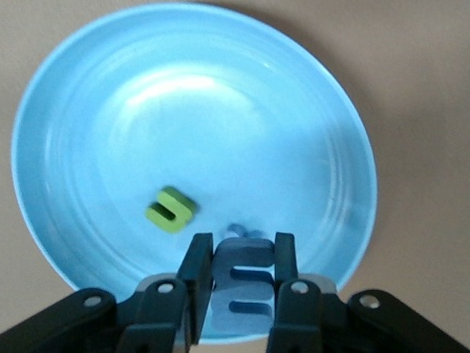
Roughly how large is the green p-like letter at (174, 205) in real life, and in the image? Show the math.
Real size: about 2.4 cm
Edges: (159, 226), (183, 194)
Size in the image = sqrt((183 - 159)^2 + (226 - 194)^2) = 40 px
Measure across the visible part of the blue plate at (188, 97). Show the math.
Real size: about 19.1 cm
Edges: (11, 159), (367, 138)
Size in the image = sqrt((367 - 11)^2 + (159 - 138)^2) = 357 px
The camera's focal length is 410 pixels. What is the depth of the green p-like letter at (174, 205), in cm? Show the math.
Distance = focal length * real size / size in the image = 410 * 2.4 / 40 = 24.6 cm
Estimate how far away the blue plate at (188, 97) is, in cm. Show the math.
Distance = focal length * real size / size in the image = 410 * 19.1 / 357 = 21.9 cm
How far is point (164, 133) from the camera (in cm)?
23.3
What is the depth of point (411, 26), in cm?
20.8
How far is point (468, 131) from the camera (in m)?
0.220
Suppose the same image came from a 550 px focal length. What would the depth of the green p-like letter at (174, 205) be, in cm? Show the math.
Distance = focal length * real size / size in the image = 550 * 2.4 / 40 = 33.0 cm
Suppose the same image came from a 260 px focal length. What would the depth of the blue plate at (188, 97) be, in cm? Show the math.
Distance = focal length * real size / size in the image = 260 * 19.1 / 357 = 13.9 cm
